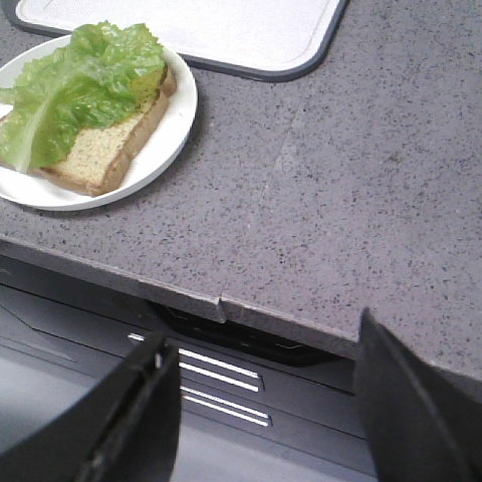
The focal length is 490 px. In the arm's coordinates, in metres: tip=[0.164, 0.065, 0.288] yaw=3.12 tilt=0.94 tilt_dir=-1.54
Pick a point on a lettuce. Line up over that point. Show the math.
Lettuce: at (95, 79)
Going straight down, the gripper lands at: (295, 471)
Error right in the image ≈ -0.131 m
Error up in the image ≈ 0.256 m
Image right, in the arm's axes = (cos(yaw), sin(yaw)) = (cos(3.12), sin(3.12)) = (-1.000, 0.022)
Image up, in the arm's axes = (-sin(yaw), cos(yaw)) = (-0.022, -1.000)
Move = error right · image right + error up · image up = -0.131 · (-1.000, 0.022) + 0.256 · (-0.022, -1.000) = (0.125, -0.259) m
Target = tip + move = (0.164, 0.065) + (0.125, -0.259) = (0.289, -0.194) m
Length of the move = √(0.125² + (-0.259)²) = 0.288 m
Lined up to begin with (within 0.02 m)? 0.288 ≥ 0.02, so no
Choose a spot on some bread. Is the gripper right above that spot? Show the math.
Bread: at (93, 170)
Going straight down, the gripper lands at: (295, 471)
Error right in the image ≈ -0.132 m
Error up in the image ≈ 0.193 m
Image right, in the arm's axes = (cos(yaw), sin(yaw)) = (cos(3.12), sin(3.12)) = (-1.000, 0.022)
Image up, in the arm's axes = (-sin(yaw), cos(yaw)) = (-0.022, -1.000)
Move = error right · image right + error up · image up = -0.132 · (-1.000, 0.022) + 0.193 · (-0.022, -1.000) = (0.128, -0.196) m
Target = tip + move = (0.164, 0.065) + (0.128, -0.196) = (0.292, -0.131) m
Length of the move = √(0.128² + (-0.196)²) = 0.234 m
Lined up (within 0.02 m)? 0.234 ≥ 0.02, so no
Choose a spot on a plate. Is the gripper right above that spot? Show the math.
Plate: at (24, 190)
Going straight down, the gripper lands at: (295, 471)
Error right in the image ≈ -0.189 m
Error up in the image ≈ 0.190 m
Image right, in the arm's axes = (cos(yaw), sin(yaw)) = (cos(3.12), sin(3.12)) = (-1.000, 0.022)
Image up, in the arm's axes = (-sin(yaw), cos(yaw)) = (-0.022, -1.000)
Move = error right · image right + error up · image up = -0.189 · (-1.000, 0.022) + 0.190 · (-0.022, -1.000) = (0.185, -0.194) m
Target = tip + move = (0.164, 0.065) + (0.185, -0.194) = (0.349, -0.129) m
Length of the move = √(0.185² + (-0.194)²) = 0.268 m
Lined up (within 0.02 m)? 0.268 ≥ 0.02, so no
